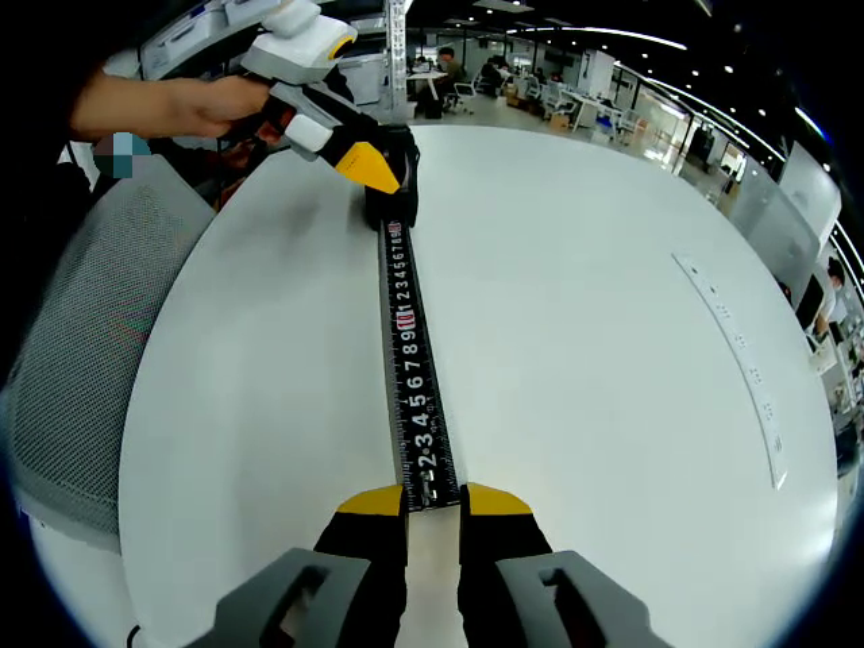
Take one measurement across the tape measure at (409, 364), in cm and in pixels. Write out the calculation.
True size ≈ 2.3 cm
Edge pixels: (387, 369), (432, 360)
Size in pixels = sqrt((432 - 387)^2 + (369 - 360)^2) = 46 px
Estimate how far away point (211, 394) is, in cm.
14.1
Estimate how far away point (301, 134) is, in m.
0.15
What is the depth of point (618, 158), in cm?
45.2
